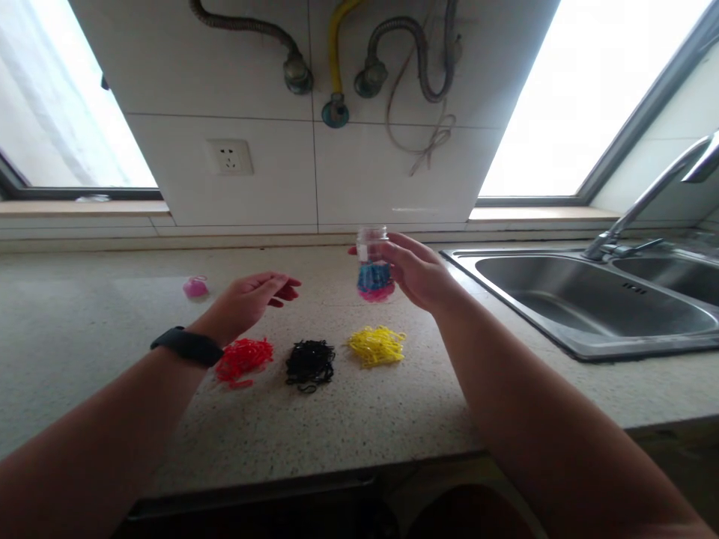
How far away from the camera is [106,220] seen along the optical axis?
1.805 ft

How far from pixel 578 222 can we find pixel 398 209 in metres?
0.666

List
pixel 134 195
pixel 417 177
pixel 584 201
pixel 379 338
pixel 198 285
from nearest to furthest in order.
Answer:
pixel 379 338 → pixel 198 285 → pixel 417 177 → pixel 134 195 → pixel 584 201

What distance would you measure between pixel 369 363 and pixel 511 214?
2.473ft

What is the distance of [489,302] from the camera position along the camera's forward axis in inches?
18.11

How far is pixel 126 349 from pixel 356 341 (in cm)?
32.2

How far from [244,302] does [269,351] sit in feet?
0.355

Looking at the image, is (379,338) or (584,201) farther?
(584,201)

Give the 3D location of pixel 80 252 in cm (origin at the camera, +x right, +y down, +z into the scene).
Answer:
(-74.9, -6.2, 57.8)

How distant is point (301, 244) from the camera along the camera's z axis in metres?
0.667

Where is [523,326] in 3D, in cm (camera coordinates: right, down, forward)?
(26.7, 12.3, 40.2)

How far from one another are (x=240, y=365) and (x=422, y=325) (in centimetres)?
27.2

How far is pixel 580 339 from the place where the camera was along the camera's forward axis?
38.6cm

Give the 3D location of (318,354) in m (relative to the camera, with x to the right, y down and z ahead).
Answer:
(-0.056, 0.151, 0.315)

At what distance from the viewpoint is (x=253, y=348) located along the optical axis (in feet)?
0.998

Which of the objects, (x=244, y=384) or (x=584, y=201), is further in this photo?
(x=584, y=201)

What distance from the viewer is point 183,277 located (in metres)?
0.475

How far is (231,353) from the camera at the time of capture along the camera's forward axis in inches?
11.76

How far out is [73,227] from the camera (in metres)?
0.546

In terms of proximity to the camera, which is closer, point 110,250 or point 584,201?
point 110,250

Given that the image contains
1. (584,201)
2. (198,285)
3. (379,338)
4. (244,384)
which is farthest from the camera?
(584,201)

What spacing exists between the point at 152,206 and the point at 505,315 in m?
0.894

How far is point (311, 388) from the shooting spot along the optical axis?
27.4 cm
